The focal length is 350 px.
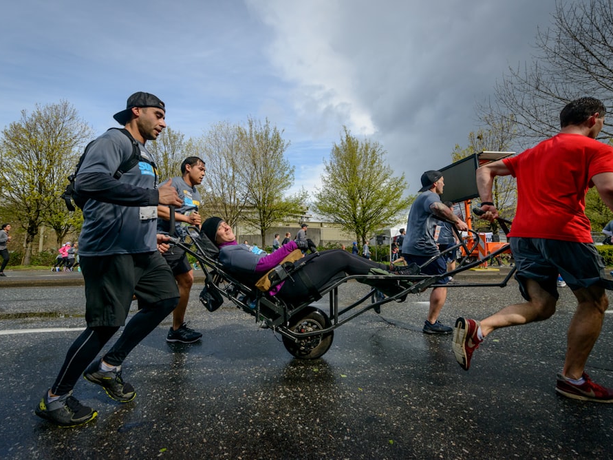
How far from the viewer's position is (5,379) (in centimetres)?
263

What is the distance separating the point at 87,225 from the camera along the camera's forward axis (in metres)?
2.13

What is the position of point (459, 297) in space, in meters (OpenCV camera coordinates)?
(2.82, 1.24, 6.44)

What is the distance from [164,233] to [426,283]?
7.82 feet

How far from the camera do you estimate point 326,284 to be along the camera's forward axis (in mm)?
2780

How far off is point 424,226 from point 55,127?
25374 millimetres

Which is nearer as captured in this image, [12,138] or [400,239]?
[400,239]

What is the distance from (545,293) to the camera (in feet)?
7.70

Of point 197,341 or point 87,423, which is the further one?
point 197,341

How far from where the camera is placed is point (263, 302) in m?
2.72

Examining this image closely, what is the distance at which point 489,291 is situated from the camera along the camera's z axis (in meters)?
7.30

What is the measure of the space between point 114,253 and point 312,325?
1.56m

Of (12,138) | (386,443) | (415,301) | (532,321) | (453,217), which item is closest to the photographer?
(386,443)

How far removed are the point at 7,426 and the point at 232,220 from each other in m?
21.3

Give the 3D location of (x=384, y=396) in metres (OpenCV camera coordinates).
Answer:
(0.51, 1.09, 2.29)

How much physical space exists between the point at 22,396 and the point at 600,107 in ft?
14.2

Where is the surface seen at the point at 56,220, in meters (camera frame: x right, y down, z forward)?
(-14.87, -0.59, 21.35)

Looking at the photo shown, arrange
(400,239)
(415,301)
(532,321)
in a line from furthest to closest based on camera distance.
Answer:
(400,239), (415,301), (532,321)

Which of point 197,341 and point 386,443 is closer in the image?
point 386,443

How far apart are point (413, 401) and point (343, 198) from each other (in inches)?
904

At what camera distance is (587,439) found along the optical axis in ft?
5.75

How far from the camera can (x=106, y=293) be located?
2061 mm

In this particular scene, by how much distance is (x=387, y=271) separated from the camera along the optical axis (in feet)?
9.34
